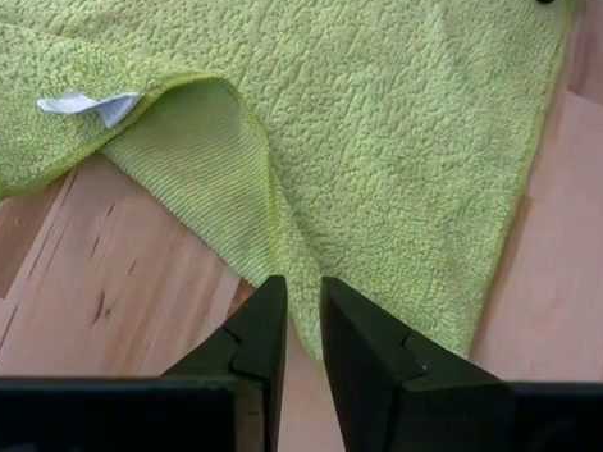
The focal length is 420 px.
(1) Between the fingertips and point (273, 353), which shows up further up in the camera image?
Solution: the fingertips
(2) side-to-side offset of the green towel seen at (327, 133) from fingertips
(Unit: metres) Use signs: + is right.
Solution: 0.015
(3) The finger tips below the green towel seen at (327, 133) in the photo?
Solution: yes
